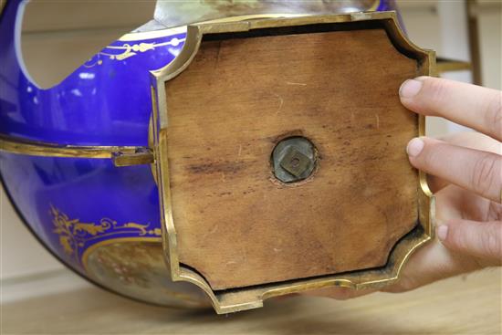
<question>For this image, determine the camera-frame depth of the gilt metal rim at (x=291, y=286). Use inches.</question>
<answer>22.4in</answer>
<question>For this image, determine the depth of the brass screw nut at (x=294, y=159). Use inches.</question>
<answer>22.1in</answer>
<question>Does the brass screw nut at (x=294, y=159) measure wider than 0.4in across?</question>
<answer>yes</answer>
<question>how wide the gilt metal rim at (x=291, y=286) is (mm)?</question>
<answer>133mm</answer>
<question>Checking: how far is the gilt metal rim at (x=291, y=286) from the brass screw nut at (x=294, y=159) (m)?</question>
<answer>0.063m</answer>
